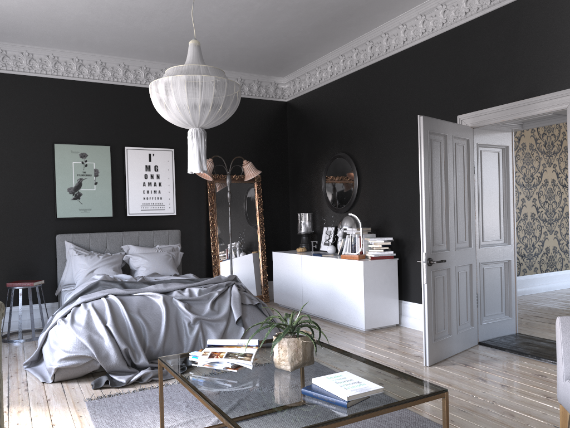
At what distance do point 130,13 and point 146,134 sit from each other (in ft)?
7.15

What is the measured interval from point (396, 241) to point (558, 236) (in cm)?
431

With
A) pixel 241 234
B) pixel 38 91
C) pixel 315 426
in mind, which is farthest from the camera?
pixel 241 234

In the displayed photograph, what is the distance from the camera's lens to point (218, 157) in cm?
826

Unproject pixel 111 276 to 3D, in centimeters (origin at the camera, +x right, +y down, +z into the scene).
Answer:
(-220, 66, 623)

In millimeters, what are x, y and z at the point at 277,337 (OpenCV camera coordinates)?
(-43, 655, 2849)

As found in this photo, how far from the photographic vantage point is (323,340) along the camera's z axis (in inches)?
227

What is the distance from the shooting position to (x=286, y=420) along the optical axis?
2167mm

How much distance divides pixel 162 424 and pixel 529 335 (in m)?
4.32

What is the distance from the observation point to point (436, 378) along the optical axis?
4.33m

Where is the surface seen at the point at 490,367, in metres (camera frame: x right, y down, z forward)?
(1.92, 1.34, 4.60)

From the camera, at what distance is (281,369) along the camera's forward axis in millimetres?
2885

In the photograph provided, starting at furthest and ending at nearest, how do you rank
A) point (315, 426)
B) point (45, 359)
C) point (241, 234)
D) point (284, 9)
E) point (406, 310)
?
point (241, 234) → point (406, 310) → point (284, 9) → point (45, 359) → point (315, 426)

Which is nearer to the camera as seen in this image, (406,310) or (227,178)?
(406,310)

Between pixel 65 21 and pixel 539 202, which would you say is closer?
pixel 65 21

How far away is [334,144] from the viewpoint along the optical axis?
7.64 metres

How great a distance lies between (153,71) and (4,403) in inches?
209

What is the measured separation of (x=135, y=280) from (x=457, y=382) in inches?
155

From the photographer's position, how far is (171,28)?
20.7 ft

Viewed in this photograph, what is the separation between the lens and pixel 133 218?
758 centimetres

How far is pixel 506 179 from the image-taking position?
5702 mm

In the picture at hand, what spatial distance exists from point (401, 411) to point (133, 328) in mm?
2601
